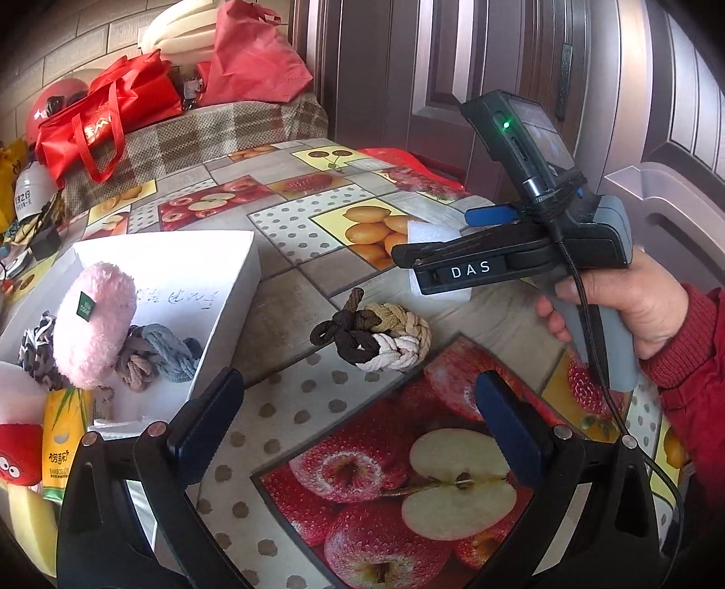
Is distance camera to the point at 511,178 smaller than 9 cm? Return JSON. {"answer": false}
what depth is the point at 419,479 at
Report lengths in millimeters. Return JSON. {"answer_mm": 114}
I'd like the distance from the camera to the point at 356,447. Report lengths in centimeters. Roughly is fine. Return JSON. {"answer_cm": 13}
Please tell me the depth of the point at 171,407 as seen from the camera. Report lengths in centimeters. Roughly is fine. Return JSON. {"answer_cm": 13}
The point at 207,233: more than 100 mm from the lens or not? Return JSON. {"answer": true}
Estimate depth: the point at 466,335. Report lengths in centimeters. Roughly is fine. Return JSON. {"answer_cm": 19}
